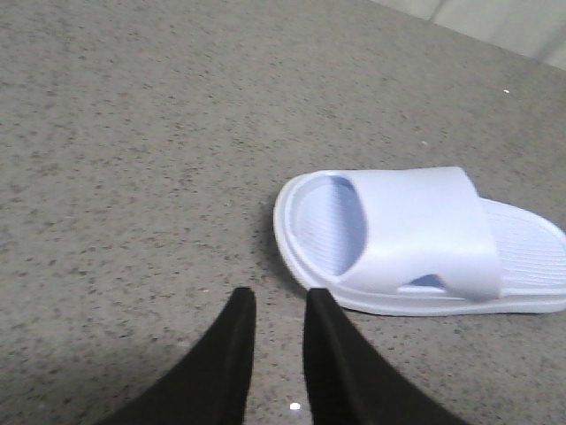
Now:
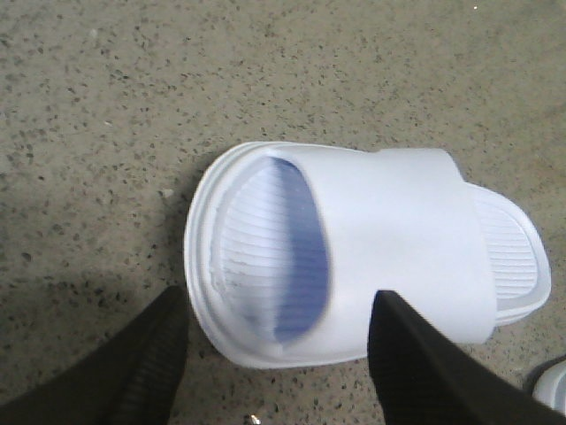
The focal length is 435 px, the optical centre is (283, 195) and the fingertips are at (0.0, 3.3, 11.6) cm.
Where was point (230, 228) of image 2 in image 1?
[303, 213]
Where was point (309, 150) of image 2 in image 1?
[356, 171]
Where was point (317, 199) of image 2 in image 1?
[360, 194]
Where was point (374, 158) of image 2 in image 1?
[402, 173]
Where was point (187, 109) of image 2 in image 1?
[276, 159]
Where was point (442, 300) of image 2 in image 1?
[449, 253]
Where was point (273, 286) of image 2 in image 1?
[333, 246]
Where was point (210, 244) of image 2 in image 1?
[289, 212]
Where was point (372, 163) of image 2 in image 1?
[401, 176]
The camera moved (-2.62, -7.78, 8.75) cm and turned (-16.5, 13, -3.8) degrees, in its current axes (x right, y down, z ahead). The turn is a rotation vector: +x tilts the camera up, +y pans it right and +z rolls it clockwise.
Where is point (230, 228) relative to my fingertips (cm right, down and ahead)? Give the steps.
Match in image 1: (303, 213)
Lens distortion: small
Without the rotation = (303, 213) rotated by (16.5, -13, 3.8) degrees = (205, 82)
Shift in y = 82 - 228 = -146 px
Pixels from centre = 82 - 195 = -113 px
Depth = (focal length · move down - pixels from centre · move ahead) / shift = (435 · (-7.78) - (-113) · 8.75) / (-146) = (-3384.3 - (-988.75)) / (-146) = -2395.55 / (-146) = 16.4 cm
Right of the camera = (x - centre x) · depth / focal length = (230 - 283) · 16.4 / 435 = -2.0 cm
Down from the camera = (y - centre y) · depth / focal length = (228 - 195) · 16.4 / 435 = 1.2 cm
Offset = (right, down, depth) - fingertips = (-2.0, 1.2, 16.4) - (0.0, 3.3, 11.6) = (-2.0, -2.1, 4.8) cm
Between the fingers? no
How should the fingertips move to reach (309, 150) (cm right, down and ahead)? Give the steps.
Match in image 1: (356, 171)
Lens distortion: small
Without the rotation = (356, 171) rotated by (16.5, -13, 3.8) degrees = (263, 42)
Shift in y = 42 - 150 = -108 px
Pixels from centre = 42 - 195 = -153 px
Depth = (focal length · move down - pixels from centre · move ahead) / shift = (435 · (-7.78) - (-153) · 8.75) / (-108) = (-3384.3 - (-1338.75)) / (-108) = -2045.55 / (-108) = 18.9 cm
Right of the camera = (x - centre x) · depth / focal length = (309 - 283) · 18.9 / 435 = 1.1 cm
Down from the camera = (y - centre y) · depth / focal length = (150 - 195) · 18.9 / 435 = -2.0 cm
Offset = (right, down, depth) - fingertips = (1.1, -2.0, 18.9) - (0.0, 3.3, 11.6) = (1.1, -5.3, 7.3) cm
Between the fingers? no
